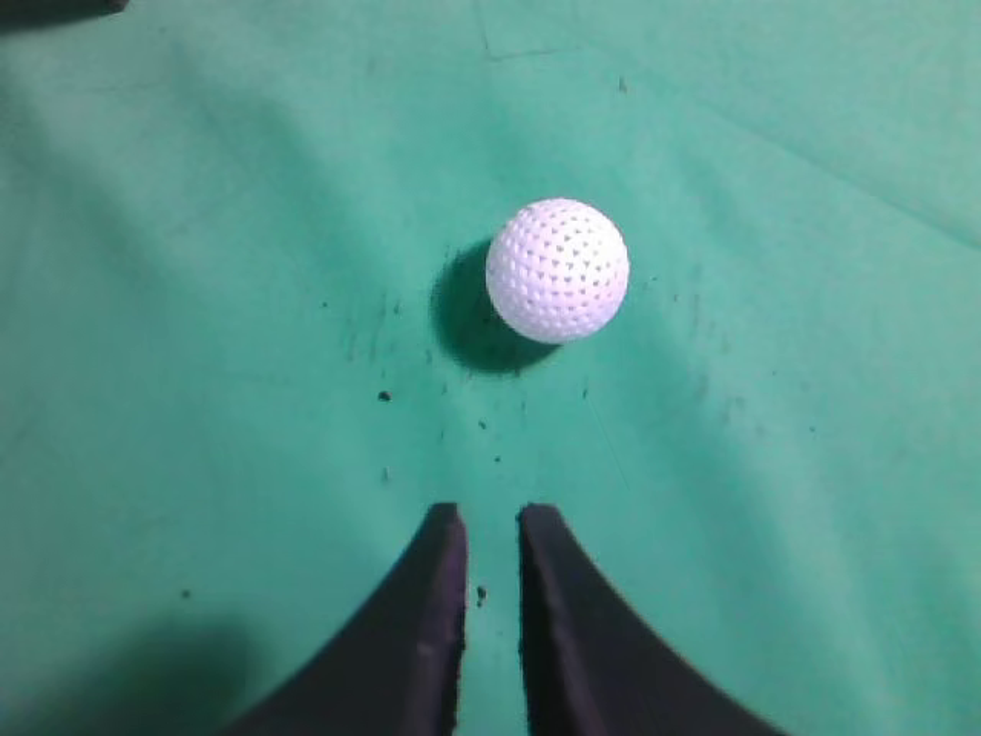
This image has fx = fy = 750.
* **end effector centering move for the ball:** Right 2.2 cm / up 0.7 cm
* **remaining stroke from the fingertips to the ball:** 9.1 cm
